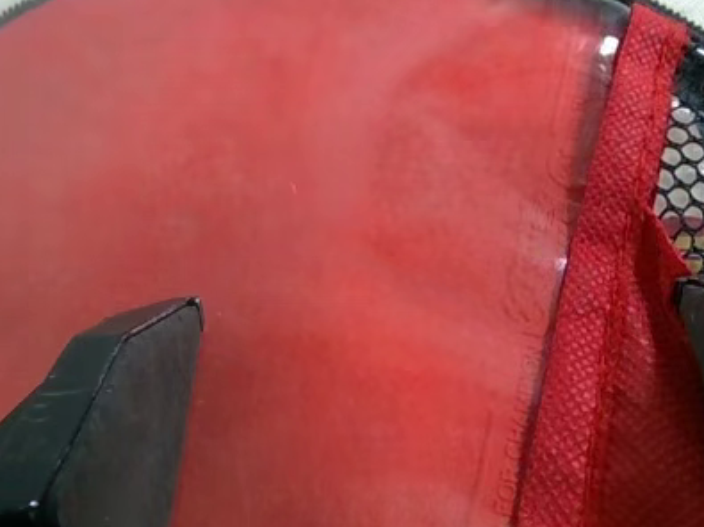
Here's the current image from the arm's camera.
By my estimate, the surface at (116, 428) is 7.3 cm from the camera.
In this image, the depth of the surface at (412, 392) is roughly 10.4 cm.
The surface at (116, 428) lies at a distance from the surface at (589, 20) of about 11.3 cm.
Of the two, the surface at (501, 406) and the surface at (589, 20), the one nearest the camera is the surface at (501, 406).
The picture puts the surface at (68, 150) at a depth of 13.3 cm.
